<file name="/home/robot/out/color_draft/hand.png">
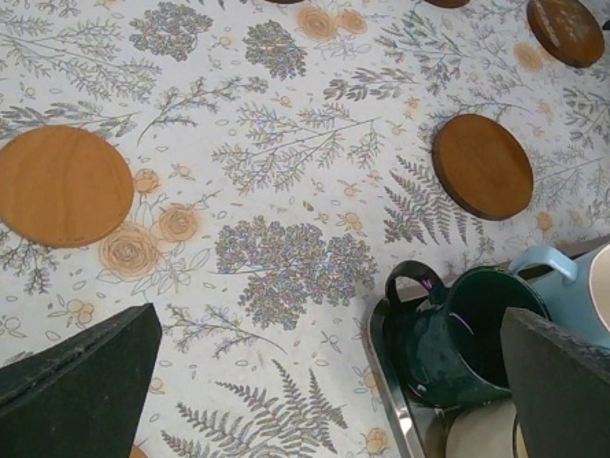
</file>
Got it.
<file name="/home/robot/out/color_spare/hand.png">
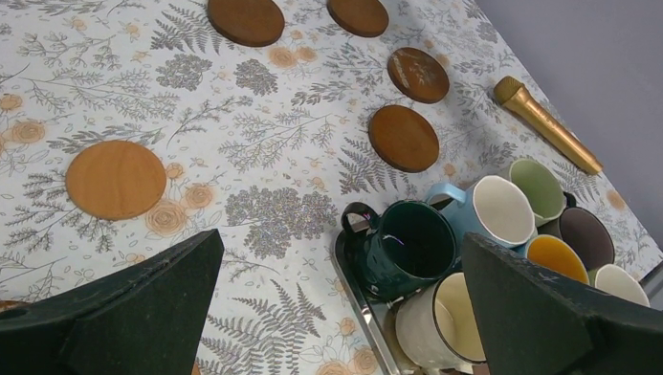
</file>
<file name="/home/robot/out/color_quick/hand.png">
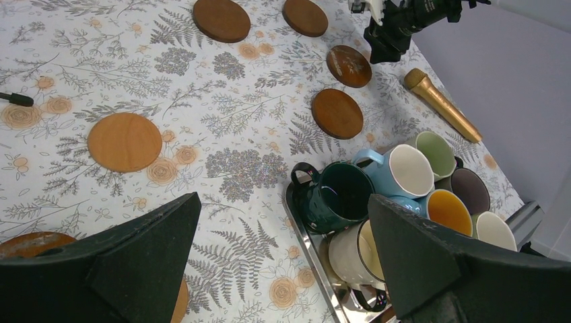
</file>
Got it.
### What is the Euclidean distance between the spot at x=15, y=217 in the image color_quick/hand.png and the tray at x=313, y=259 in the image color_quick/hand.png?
36.6 cm

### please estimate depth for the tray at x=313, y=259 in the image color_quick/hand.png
42.3 cm

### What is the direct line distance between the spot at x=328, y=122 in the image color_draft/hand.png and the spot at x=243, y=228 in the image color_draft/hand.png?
13.4 cm

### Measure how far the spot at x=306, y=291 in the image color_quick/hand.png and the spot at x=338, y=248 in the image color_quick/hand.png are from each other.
7.5 cm

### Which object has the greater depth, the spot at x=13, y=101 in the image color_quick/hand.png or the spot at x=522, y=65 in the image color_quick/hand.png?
the spot at x=522, y=65 in the image color_quick/hand.png

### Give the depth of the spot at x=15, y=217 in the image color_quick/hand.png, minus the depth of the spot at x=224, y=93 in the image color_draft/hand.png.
-17.0 cm

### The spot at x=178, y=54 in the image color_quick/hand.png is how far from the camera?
48.9 cm

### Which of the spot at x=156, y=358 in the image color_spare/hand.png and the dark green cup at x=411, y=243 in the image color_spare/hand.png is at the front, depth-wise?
the spot at x=156, y=358 in the image color_spare/hand.png

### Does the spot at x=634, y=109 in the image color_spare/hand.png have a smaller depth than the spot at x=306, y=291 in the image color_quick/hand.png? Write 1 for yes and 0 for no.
0

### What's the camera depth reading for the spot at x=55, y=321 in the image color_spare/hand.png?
6.9 cm

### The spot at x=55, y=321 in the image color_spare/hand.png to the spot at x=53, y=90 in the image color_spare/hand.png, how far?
47.4 cm

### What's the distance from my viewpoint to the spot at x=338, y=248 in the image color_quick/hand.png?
41.4 cm

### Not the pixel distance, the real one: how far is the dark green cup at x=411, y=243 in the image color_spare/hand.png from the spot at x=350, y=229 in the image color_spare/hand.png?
7.7 cm

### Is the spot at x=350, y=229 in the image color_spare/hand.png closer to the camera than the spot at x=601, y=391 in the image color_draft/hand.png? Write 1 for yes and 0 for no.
0

